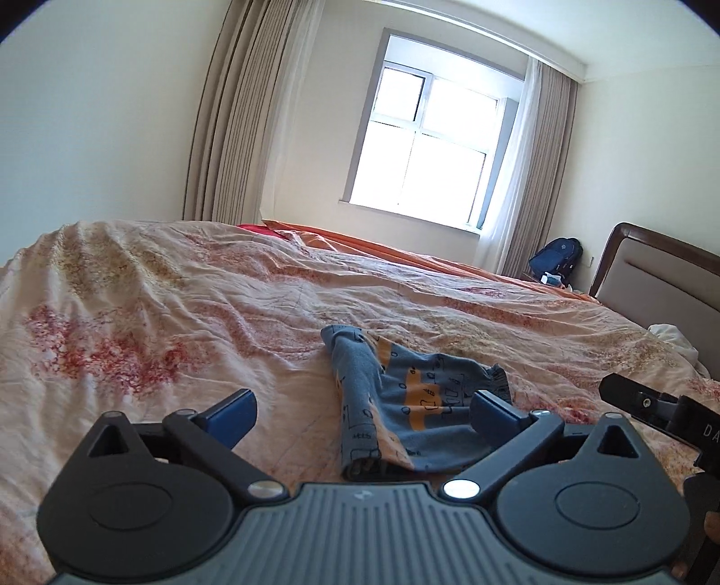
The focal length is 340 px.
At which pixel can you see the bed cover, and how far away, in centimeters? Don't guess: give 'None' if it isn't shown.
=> <180, 306>, 39 cm
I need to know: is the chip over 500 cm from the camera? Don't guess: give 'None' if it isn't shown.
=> None
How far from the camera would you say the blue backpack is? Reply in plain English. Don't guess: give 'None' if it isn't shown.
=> Judging by eye, the blue backpack is 222 cm from the camera.
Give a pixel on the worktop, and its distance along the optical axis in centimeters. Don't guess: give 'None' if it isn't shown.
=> None
